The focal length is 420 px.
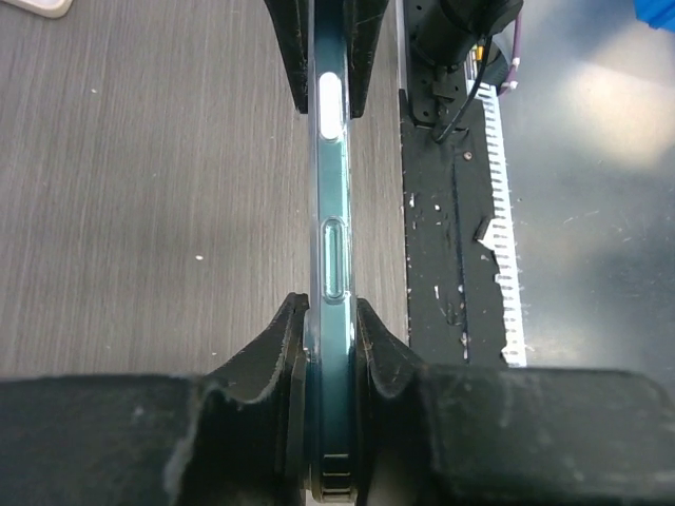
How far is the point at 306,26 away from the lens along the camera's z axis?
0.11 metres

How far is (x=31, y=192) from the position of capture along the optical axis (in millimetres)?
322

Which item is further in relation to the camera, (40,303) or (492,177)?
(492,177)

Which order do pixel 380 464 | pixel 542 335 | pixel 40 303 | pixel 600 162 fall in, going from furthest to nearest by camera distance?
pixel 600 162, pixel 542 335, pixel 40 303, pixel 380 464

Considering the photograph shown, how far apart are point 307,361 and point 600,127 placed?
583 mm

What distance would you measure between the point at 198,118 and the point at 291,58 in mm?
289

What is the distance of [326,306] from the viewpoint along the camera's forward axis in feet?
0.32

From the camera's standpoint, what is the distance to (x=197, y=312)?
336 millimetres

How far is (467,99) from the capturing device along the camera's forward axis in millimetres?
440

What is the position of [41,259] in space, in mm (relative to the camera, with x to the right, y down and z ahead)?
(-227, 4, 313)

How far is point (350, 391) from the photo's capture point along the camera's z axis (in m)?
0.09

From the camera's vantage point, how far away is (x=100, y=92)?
35.6cm

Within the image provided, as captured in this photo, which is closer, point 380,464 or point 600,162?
point 380,464

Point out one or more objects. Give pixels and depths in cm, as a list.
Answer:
- phone (340, 190): 10.5 cm

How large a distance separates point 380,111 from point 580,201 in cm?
26.2

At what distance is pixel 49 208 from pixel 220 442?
357 millimetres

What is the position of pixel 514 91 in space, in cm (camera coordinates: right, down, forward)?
(21.3, -19.9, 49.8)

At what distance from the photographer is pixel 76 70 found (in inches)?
13.94
